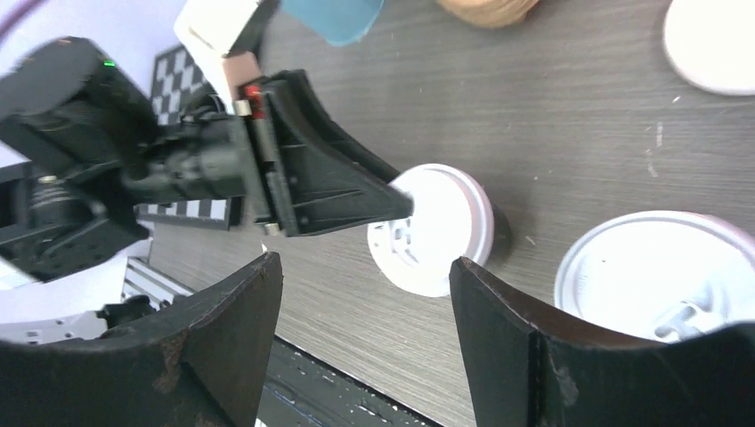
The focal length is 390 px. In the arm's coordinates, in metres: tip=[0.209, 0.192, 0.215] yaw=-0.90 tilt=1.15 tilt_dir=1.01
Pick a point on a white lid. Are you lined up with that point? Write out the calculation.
White lid: pixel (418, 244)
Where the gripper would land, going straight down: (521, 273)
Offset right in the image ~ -0.036 m
Offset up in the image ~ 0.018 m
Image right, in the arm's axes = (cos(yaw), sin(yaw)) = (cos(-0.90), sin(-0.90)) = (0.622, -0.783)
Image up, in the arm's axes = (-sin(yaw), cos(yaw)) = (0.783, 0.622)
Move = offset right * image right + offset up * image up = -0.036 * (0.622, -0.783) + 0.018 * (0.783, 0.622) = (-0.008, 0.039) m
Goal = tip + move = (0.209, 0.192) + (-0.008, 0.039) = (0.201, 0.231) m
Distance to move = sqrt((-0.008)**2 + 0.039**2) = 0.040 m
Lined up (within 0.02 m)? 0.040 >= 0.02, so no
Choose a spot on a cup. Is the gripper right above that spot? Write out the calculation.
Cup: pixel (339, 18)
Where the gripper would land, going straight down: (521, 273)
Offset right in the image ~ -0.160 m
Offset up in the image ~ 0.273 m
Image right, in the arm's axes = (cos(yaw), sin(yaw)) = (cos(-0.90), sin(-0.90)) = (0.622, -0.783)
Image up, in the arm's axes = (-sin(yaw), cos(yaw)) = (0.783, 0.622)
Move = offset right * image right + offset up * image up = -0.160 * (0.622, -0.783) + 0.273 * (0.783, 0.622) = (0.114, 0.295) m
Goal = tip + move = (0.209, 0.192) + (0.114, 0.295) = (0.323, 0.487) m
Distance to move = sqrt(0.114**2 + 0.295**2) = 0.316 m
Lined up (within 0.02 m)? 0.316 >= 0.02, so no
